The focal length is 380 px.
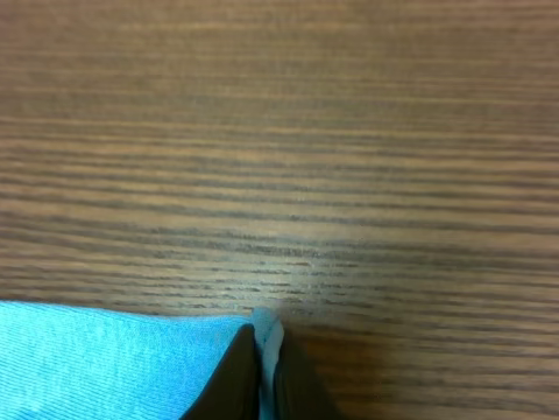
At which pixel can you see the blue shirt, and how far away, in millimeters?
[50,349], 106 millimeters

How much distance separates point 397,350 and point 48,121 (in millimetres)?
140

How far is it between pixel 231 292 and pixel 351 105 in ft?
0.248

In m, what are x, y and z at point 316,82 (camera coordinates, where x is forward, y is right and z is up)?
(0.137, 0.013, 0.046)

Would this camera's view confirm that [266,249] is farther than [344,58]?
No

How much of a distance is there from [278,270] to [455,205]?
0.059m

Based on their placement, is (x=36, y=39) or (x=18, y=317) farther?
(x=36, y=39)

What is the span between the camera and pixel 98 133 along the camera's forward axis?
5.20 inches

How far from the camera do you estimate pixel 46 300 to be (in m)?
0.113

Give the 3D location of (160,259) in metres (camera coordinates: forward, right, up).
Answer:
(0.117, -0.037, -0.015)

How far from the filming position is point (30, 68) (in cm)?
14.3

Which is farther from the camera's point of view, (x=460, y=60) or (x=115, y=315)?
(x=460, y=60)

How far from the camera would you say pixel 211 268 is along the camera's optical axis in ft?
0.378

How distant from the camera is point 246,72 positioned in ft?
0.457

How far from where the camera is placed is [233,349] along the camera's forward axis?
0.078 m

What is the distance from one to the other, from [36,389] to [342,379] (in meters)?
0.086

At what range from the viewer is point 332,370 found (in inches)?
4.14

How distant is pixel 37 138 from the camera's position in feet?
0.433
